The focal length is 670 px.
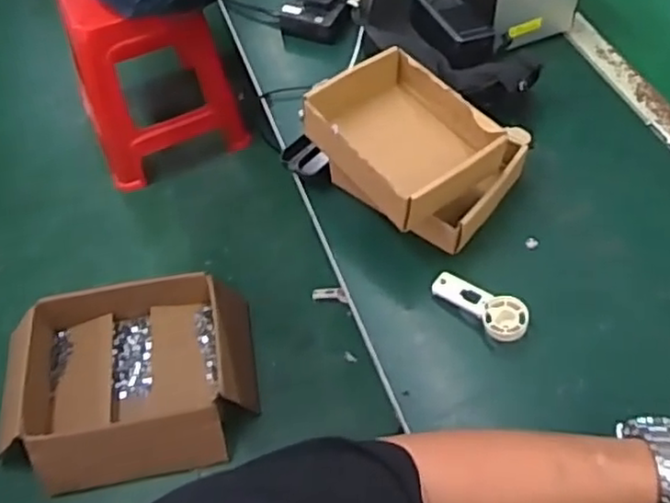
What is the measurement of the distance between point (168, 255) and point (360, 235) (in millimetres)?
957

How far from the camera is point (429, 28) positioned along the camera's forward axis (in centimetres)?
86.0

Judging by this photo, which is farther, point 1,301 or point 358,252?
point 1,301

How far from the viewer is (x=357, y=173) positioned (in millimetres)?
641

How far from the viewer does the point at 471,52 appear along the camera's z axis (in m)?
0.780

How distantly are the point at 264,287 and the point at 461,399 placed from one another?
35.41 inches

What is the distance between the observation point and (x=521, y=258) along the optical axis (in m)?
0.676

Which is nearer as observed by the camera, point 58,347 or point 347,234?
point 347,234

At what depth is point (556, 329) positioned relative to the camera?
63.5 centimetres

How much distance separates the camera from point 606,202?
70.6cm

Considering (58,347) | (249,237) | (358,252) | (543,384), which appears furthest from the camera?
(249,237)

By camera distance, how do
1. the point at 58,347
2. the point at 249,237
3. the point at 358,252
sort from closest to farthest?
the point at 358,252, the point at 58,347, the point at 249,237

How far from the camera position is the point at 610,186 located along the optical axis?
0.717m

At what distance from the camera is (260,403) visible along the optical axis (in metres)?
1.352

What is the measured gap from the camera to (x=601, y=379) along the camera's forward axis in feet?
2.015

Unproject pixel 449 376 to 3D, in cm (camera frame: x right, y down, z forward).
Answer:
(10.5, 11.2, 62.7)

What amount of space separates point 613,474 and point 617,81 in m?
0.511

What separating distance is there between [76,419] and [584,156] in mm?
1052

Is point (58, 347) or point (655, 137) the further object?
point (58, 347)

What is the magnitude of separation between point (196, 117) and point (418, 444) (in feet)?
4.073

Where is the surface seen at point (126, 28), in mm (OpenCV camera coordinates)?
(-448, -479, 1406)

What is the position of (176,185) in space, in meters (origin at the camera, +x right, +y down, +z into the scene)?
(-0.387, -0.166, 1.643)

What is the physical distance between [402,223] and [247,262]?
0.933 meters
